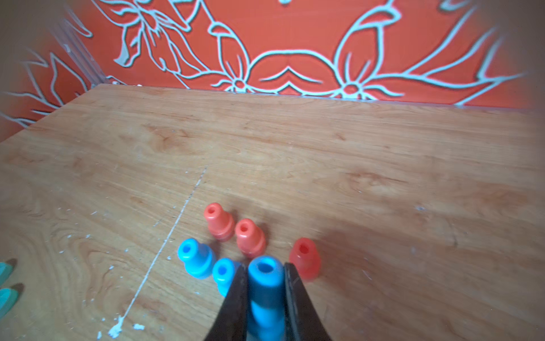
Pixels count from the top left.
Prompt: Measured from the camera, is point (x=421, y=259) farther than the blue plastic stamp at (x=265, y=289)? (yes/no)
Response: Yes

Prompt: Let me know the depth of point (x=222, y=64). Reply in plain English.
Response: As far as I can tell, point (x=222, y=64) is 0.41 metres from the camera.

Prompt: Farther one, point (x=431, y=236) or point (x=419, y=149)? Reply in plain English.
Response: Looking at point (x=431, y=236) and point (x=419, y=149), the one further back is point (x=419, y=149).

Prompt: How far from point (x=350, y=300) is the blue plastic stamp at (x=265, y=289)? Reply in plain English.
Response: The segment joining the blue plastic stamp at (x=265, y=289) and point (x=350, y=300) has a length of 0.11 metres.

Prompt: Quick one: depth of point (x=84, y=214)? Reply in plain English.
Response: From where the picture was taken, point (x=84, y=214) is about 0.25 metres away.

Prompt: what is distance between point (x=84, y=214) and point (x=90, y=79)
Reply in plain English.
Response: The distance from point (x=84, y=214) to point (x=90, y=79) is 0.55 metres.

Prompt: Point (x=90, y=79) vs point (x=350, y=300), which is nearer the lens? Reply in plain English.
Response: Between point (x=90, y=79) and point (x=350, y=300), the one more in the foreground is point (x=350, y=300).

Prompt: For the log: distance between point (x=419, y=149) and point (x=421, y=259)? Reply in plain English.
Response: The distance from point (x=419, y=149) to point (x=421, y=259) is 0.13 metres.

